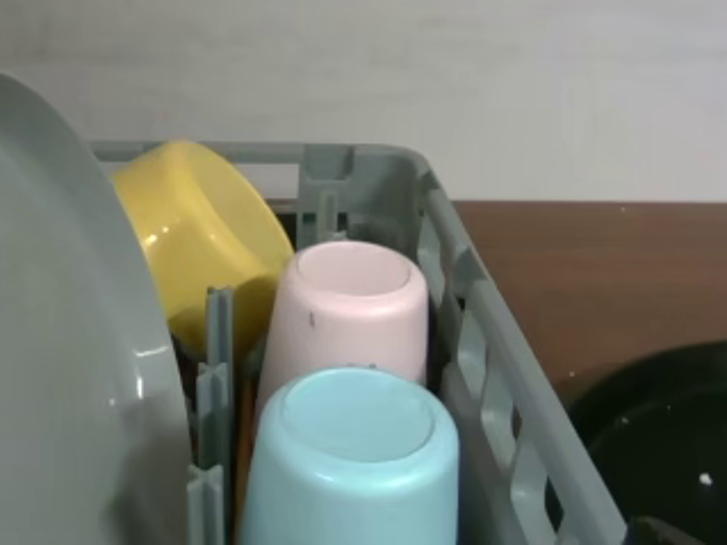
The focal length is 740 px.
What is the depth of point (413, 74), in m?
0.580
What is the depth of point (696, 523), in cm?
32.2
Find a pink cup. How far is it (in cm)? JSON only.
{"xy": [347, 320], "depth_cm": 26.9}
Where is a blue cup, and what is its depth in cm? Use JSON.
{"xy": [347, 530], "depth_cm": 19.7}
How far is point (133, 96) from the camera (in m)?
0.585
